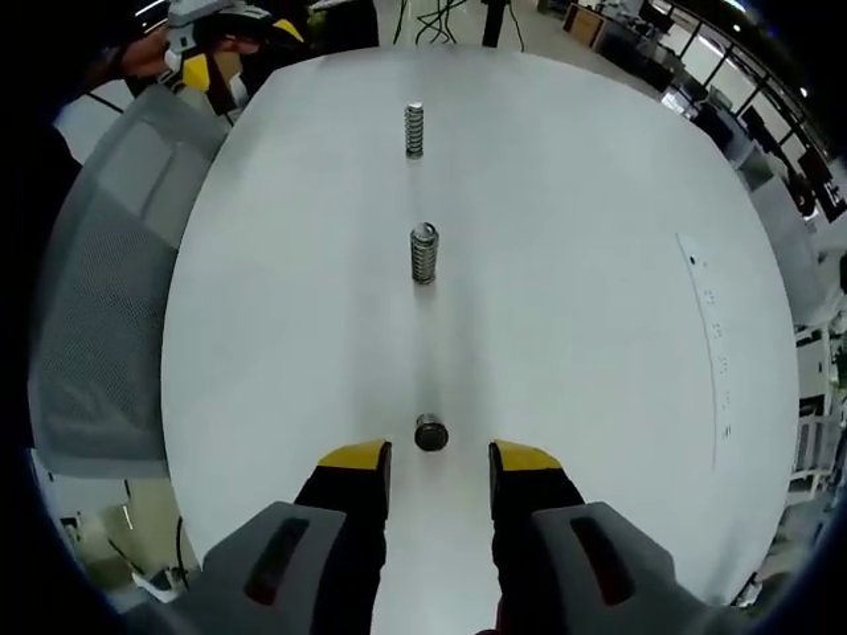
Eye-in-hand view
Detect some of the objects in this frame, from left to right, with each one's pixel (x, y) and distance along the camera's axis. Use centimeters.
- metal spring: [414, 111], 17.7 cm
- metal spring: [424, 237], 14.3 cm
- black metal cylinder: [430, 434], 11.9 cm

